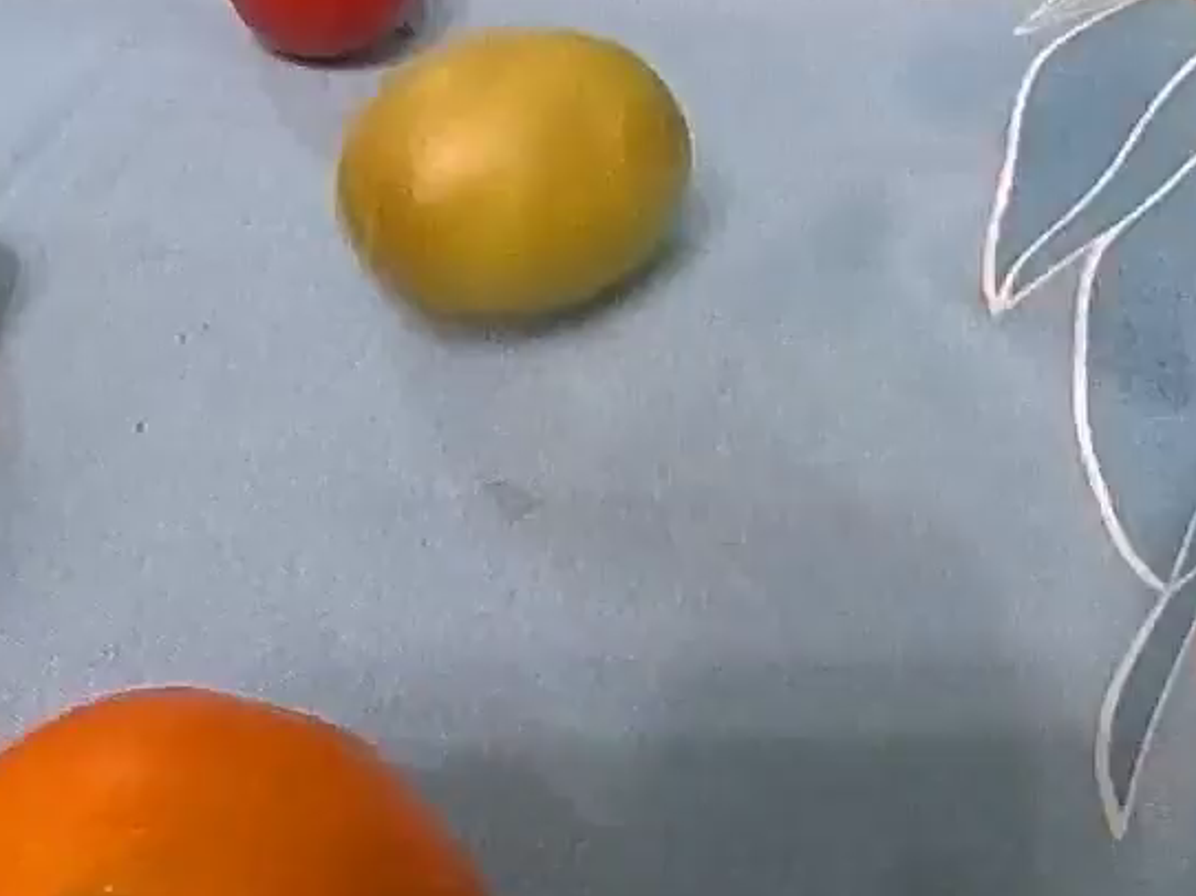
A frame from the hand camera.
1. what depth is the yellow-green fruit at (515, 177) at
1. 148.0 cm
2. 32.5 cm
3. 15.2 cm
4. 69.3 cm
3
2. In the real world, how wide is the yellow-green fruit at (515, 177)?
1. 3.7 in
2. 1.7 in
2
